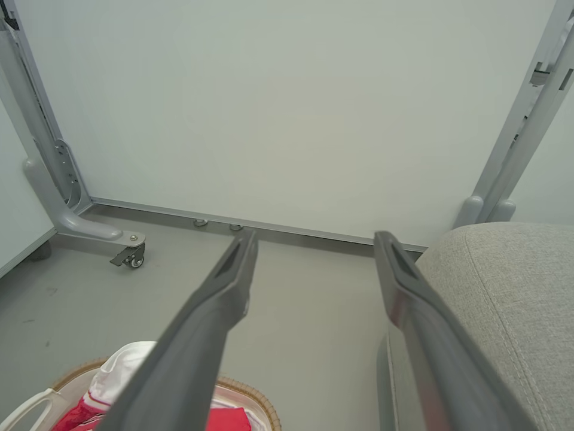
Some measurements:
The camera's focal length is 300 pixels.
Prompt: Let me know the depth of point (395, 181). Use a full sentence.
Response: In this image, the depth of point (395, 181) is roughly 24.7 in.

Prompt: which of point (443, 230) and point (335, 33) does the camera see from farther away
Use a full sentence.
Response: Comparing point (335, 33) and point (443, 230), the more distant object is point (443, 230).

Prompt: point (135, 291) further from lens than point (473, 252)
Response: Yes

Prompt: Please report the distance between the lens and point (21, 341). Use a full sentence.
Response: From where the picture was taken, point (21, 341) is about 22.4 in away.

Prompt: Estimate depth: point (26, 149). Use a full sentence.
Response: Point (26, 149) is at a depth of 23.9 in.

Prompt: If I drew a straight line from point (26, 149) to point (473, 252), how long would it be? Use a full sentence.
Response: As the crow flies, point (26, 149) to point (473, 252) is 32.3 in.

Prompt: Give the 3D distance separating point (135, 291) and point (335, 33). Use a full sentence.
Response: The 3D distance between point (135, 291) and point (335, 33) comes to 26.3 in.

